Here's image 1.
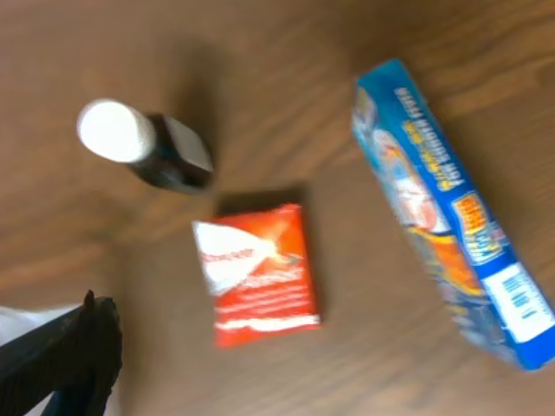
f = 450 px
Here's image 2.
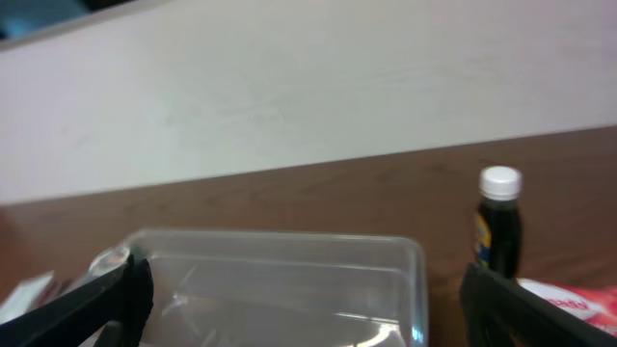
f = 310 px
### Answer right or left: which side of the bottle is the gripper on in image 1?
right

